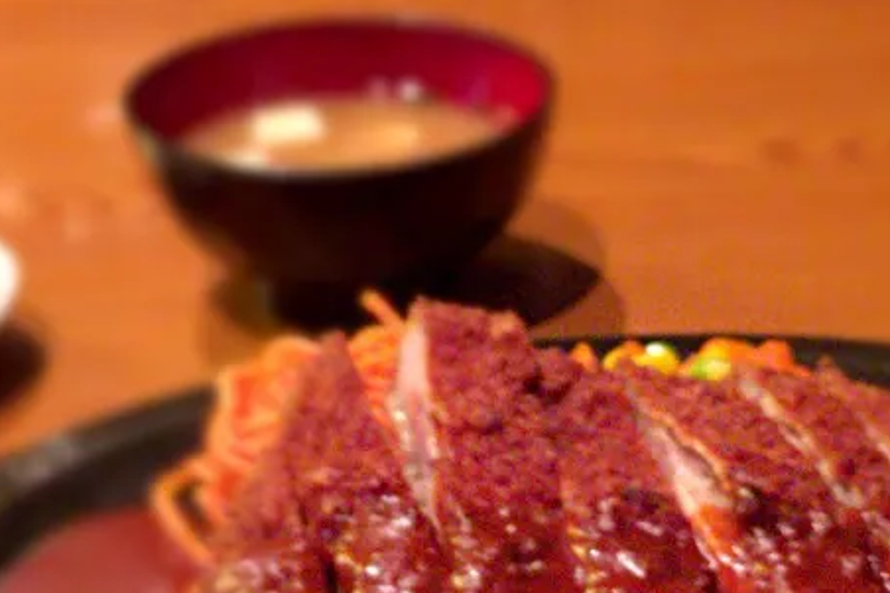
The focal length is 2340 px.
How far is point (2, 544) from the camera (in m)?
0.582
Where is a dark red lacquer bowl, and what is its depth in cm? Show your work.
Position in the image: (345, 199)
Edge pixels: (144, 148), (542, 148)
Size in the image = 542 - 144 = 398 px
Actual size ≈ 10.5 cm
Depth = focal length · actual size / size in the image = 2340 · 10.5 / 398 = 61.7 cm
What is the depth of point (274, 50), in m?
0.679
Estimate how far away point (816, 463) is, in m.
0.325
